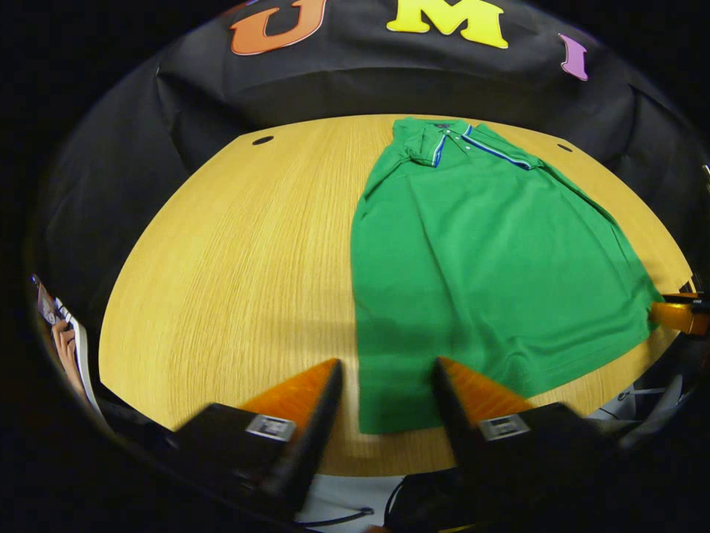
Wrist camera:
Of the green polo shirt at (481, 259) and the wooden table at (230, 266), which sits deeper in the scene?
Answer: wooden table
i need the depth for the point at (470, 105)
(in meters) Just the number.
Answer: 0.46
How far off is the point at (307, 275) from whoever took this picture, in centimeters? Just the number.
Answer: 19
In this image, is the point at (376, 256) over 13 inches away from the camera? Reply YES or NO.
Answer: NO.
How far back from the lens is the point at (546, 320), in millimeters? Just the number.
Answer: 130
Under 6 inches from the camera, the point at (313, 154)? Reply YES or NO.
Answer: NO.
